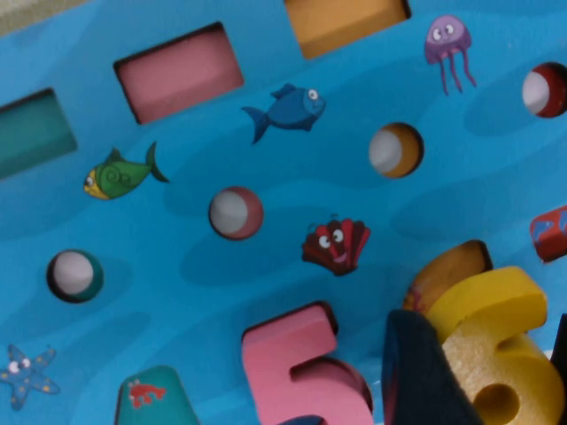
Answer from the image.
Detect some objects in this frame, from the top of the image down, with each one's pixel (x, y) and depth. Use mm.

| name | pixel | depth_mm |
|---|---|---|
| blue puzzle board | [336, 177] | 124 |
| red puzzle piece | [548, 230] | 128 |
| pink number five | [286, 382] | 121 |

